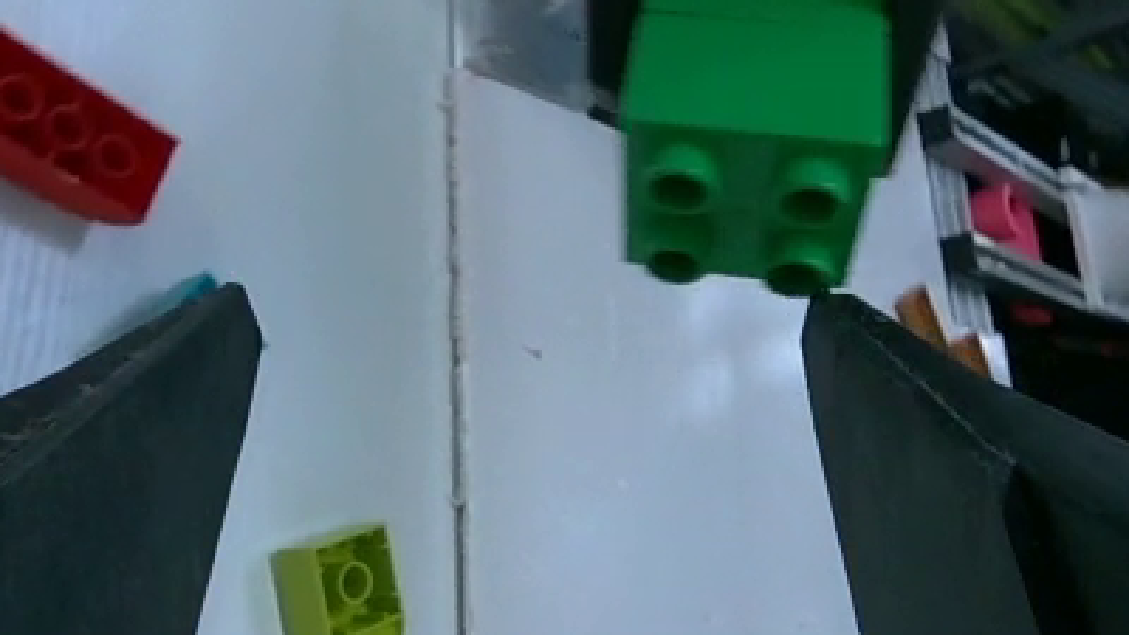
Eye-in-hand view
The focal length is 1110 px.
<question>Adding atmospheric haze in post, where far objects fade toward gray, which of the green lego near (334, 582) or the green brick near (755, 122) would keep more of its original color?</question>
<answer>the green brick</answer>
<question>If a robot used the green brick near (755, 122)'s position as its estimate of where the green lego near (334, 582) is, which way would that estimate be off in the image, right or left?</question>
<answer>right</answer>
<question>Suppose someone mistakenly exchanged the positions of the green lego near (334, 582) and the green brick near (755, 122). Would the green brick near (755, 122) end up on the left or right of the green lego near (334, 582) from this camera's view?</question>
<answer>left</answer>
<question>With a gradient filter shading the upper part of the frame, which of the green brick near (755, 122) or the green lego near (334, 582) receives heavier shading?</question>
<answer>the green brick</answer>
